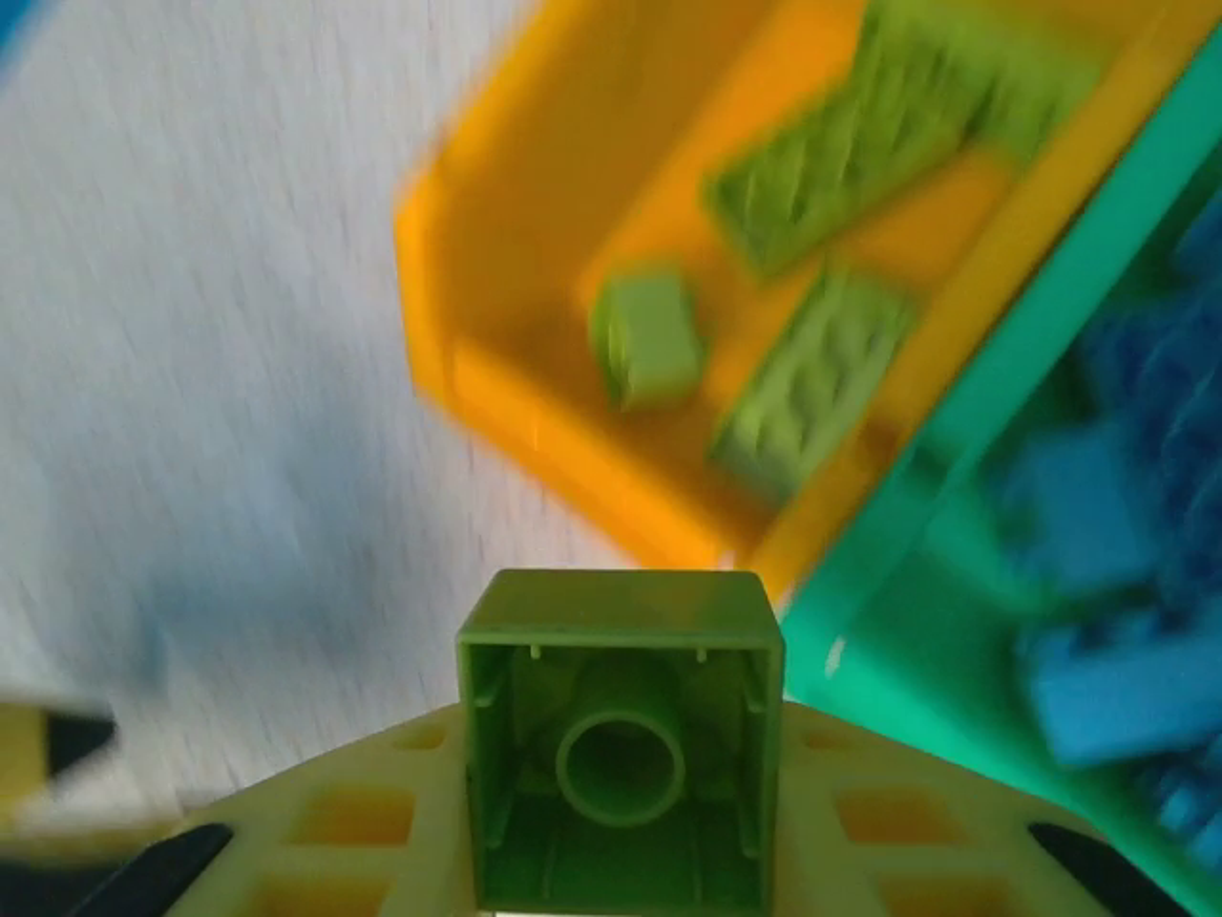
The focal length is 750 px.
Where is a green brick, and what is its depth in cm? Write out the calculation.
Position in the image: (621, 688)
Edge pixels: (469, 741), (778, 745)
Size in pixels = sqrt((778 - 469)^2 + (745 - 741)^2) = 309 px
Real size: about 3.0 cm
Distance from the camera = focal length * real size / size in pixels = 750 * 3.0 / 309 = 7.3 cm
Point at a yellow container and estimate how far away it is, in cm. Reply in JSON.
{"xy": [566, 180], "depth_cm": 19.8}
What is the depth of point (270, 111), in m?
0.29
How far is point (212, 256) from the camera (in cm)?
29.0
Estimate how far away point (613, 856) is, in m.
0.08
